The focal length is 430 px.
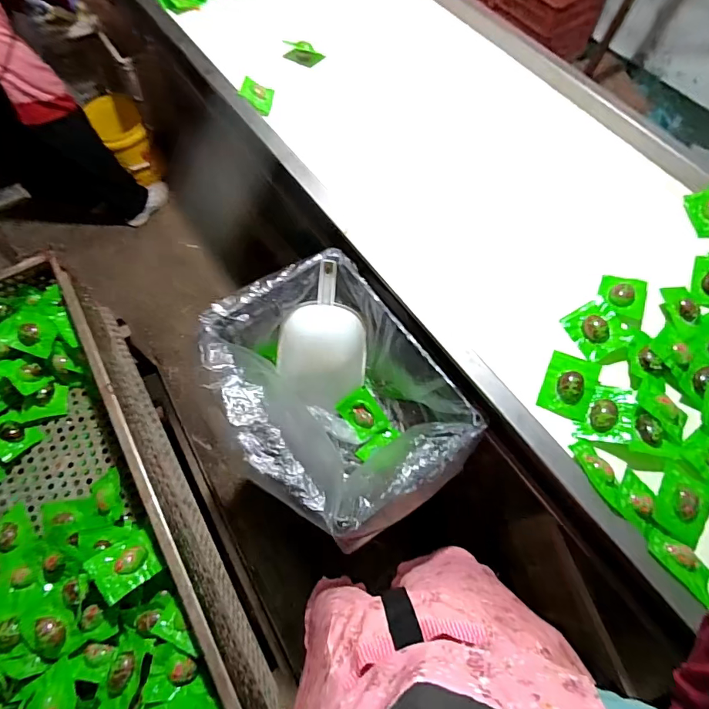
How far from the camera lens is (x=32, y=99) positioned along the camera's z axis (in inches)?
50.63

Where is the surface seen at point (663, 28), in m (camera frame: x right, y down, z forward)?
(1.201, -1.263, 1.679)

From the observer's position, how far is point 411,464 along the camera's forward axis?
69.1cm

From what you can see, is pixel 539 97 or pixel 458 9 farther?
pixel 458 9

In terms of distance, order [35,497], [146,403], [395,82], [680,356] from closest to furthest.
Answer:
[680,356] → [35,497] → [146,403] → [395,82]

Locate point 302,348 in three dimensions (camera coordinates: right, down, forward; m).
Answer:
(-0.105, -0.012, 0.876)

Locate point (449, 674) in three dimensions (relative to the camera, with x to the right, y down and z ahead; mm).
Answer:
(56, 190, 257)

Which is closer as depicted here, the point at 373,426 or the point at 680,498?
the point at 680,498

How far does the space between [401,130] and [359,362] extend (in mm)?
612

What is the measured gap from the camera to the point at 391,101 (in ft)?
3.533

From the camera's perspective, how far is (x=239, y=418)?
0.711m

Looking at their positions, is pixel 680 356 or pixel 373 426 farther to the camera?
pixel 373 426

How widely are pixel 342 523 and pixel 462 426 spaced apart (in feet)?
0.800

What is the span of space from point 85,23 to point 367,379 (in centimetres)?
176.4

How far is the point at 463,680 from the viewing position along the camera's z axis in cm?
25.2

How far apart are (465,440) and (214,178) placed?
1.407 meters

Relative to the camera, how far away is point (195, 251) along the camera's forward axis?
1.769 meters

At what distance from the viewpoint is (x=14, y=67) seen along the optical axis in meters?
1.199

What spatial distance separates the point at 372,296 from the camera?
2.664ft

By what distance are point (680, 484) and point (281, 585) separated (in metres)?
0.939

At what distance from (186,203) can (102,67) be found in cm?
83.3

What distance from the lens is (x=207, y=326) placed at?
76.3 cm

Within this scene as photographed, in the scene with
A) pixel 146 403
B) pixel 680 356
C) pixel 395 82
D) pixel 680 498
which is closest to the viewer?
pixel 680 498
